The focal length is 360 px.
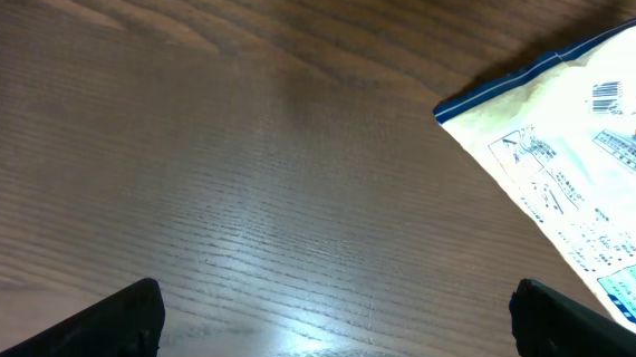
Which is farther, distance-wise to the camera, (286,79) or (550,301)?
(286,79)

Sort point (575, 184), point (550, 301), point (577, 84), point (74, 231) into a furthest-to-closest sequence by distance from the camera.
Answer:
1. point (74, 231)
2. point (575, 184)
3. point (577, 84)
4. point (550, 301)

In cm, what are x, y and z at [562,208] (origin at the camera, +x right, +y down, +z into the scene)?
(17.0, 2.1, 24.3)

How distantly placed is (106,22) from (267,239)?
6.82 inches

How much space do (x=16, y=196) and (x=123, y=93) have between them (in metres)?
0.101

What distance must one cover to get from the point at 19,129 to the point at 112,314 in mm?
232

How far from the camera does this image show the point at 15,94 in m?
0.239

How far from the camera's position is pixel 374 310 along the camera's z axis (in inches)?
10.22

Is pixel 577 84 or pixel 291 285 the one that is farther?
pixel 291 285

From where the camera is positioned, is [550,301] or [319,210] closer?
[550,301]

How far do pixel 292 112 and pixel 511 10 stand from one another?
15.9 cm

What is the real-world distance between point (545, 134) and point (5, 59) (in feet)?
1.155

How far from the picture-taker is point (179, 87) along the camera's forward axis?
23.8 cm

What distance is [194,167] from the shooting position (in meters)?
0.245

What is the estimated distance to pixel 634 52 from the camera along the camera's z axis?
192mm

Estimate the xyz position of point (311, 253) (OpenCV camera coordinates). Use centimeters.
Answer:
(-0.4, 5.2, 25.4)

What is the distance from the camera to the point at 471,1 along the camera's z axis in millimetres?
229

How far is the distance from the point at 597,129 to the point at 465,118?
0.281ft

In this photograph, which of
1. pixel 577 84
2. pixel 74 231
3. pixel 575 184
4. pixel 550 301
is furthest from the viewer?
pixel 74 231

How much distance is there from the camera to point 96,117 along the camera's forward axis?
0.790ft

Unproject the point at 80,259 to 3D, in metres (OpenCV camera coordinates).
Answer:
(-0.162, 0.055, 0.255)

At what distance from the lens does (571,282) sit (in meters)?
0.256

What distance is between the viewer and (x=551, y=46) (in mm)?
233
